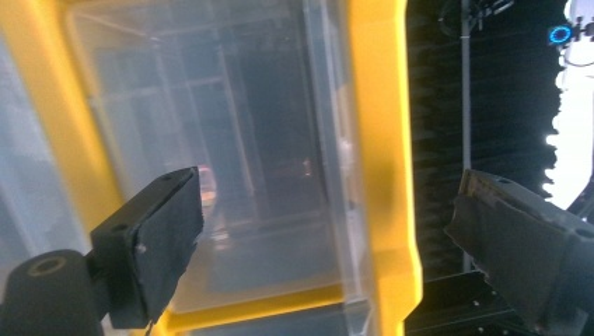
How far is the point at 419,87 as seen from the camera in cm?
188.3

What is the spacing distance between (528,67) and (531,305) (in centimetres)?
239.8

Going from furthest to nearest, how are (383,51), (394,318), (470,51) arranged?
(470,51), (394,318), (383,51)

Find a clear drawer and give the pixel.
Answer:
(210, 140)

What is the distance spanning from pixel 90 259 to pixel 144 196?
1.8 cm

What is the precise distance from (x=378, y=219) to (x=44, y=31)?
0.116 meters

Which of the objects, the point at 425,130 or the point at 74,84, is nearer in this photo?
the point at 74,84

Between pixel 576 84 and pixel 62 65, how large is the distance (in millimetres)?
2522

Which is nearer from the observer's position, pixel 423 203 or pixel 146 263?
pixel 146 263

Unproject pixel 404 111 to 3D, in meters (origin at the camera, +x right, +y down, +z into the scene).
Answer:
(0.033, -0.017, 0.095)

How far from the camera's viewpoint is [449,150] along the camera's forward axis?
200.3cm

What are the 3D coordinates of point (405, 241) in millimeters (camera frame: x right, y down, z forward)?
(39, 26, 107)

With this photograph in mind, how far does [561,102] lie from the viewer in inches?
76.59

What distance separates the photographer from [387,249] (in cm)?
10.8

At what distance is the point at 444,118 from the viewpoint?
1.945 meters

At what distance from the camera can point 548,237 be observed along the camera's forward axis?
0.063 m

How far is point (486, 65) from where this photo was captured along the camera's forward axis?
6.131 ft

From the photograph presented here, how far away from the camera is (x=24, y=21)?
8.3 cm
